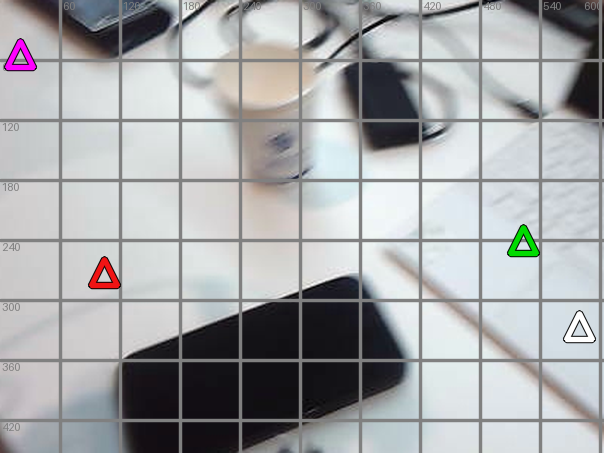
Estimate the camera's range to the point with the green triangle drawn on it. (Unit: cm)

45.8 centimetres

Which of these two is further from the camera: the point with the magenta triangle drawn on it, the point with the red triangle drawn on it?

The point with the magenta triangle drawn on it

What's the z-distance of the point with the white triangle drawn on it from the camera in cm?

41.4 centimetres

